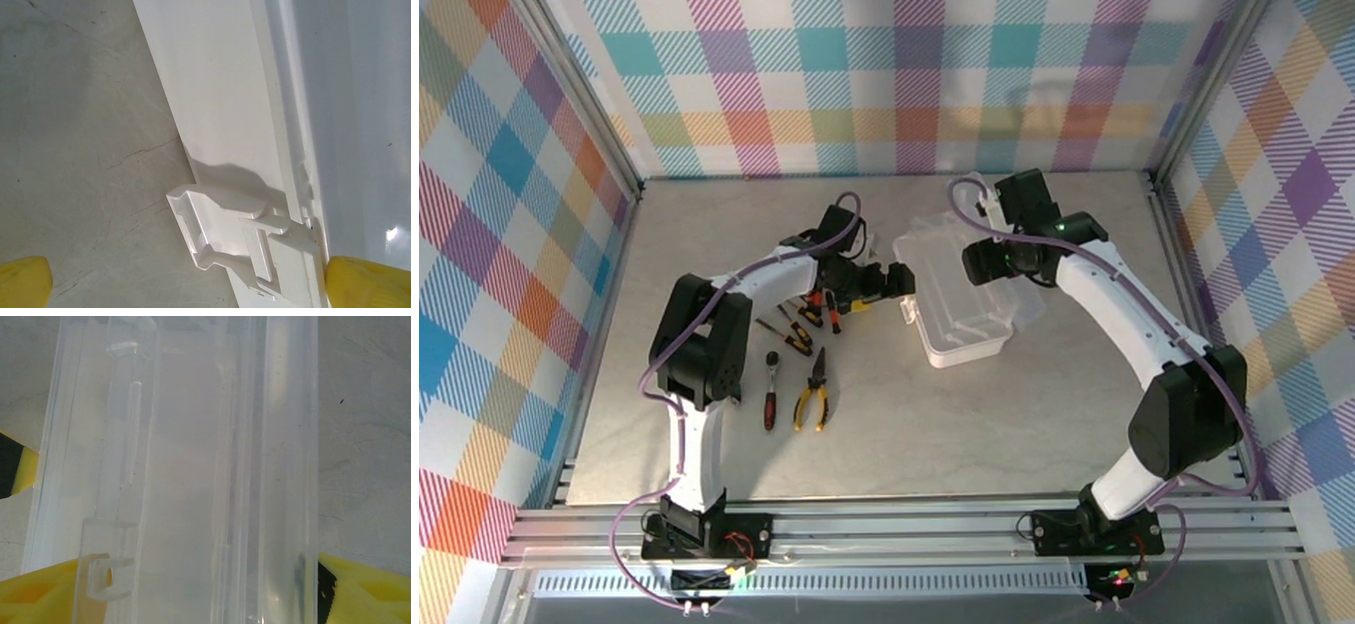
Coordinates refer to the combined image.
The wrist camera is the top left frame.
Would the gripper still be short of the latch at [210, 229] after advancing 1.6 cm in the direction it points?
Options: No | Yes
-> Yes
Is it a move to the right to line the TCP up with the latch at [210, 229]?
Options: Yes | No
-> Yes
